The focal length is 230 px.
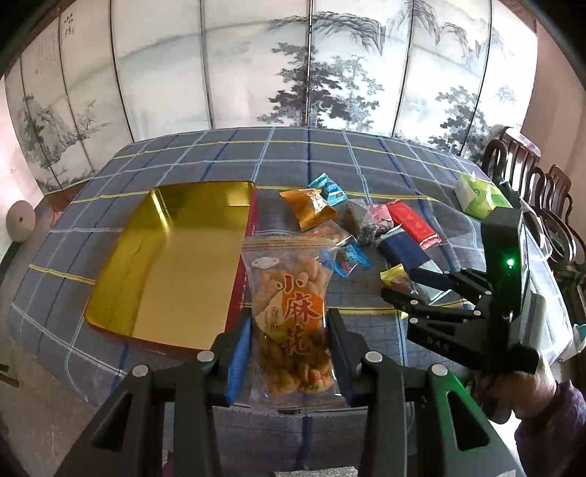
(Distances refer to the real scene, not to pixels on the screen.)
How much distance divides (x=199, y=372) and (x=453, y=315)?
185mm

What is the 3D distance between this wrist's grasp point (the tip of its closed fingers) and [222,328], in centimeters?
12.1

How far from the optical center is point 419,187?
16.03 inches

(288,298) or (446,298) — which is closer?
(288,298)

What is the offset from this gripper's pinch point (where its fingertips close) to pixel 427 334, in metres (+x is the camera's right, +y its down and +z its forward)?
(0.106, 0.027, 0.009)

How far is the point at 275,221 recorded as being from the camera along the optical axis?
32.2cm

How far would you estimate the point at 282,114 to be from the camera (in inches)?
37.30

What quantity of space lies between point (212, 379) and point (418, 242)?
1.039 ft

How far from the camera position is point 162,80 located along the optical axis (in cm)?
74.4

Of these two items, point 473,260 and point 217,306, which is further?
point 473,260

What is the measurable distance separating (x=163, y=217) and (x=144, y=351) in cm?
21.9

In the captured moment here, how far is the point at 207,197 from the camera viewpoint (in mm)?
328

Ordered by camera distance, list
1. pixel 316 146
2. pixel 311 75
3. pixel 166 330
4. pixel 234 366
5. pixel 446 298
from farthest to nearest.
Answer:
pixel 311 75 > pixel 316 146 > pixel 446 298 > pixel 166 330 > pixel 234 366

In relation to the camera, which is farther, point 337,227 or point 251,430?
point 337,227

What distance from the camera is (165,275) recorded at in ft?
0.86

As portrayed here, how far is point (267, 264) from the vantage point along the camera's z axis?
0.403 feet

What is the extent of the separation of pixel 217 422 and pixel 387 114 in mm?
1312

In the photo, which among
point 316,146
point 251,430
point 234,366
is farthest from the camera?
point 316,146

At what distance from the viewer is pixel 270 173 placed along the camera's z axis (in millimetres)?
414

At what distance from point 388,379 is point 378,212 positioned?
28.5cm

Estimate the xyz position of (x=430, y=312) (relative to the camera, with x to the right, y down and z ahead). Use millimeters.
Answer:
(121, 50, 159)

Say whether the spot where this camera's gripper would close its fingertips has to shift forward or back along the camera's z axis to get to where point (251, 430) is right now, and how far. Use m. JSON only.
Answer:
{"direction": "forward", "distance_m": 0.021}

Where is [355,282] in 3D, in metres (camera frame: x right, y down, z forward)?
(0.079, 0.035, 0.260)

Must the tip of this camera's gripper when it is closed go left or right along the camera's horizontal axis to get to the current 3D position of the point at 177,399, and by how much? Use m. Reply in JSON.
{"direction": "left", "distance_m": 0.034}

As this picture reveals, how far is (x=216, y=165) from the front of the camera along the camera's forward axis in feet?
1.44

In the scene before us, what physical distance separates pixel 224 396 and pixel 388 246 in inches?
10.72

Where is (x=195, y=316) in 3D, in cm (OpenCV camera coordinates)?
(-10.4, 7.0, 22.8)
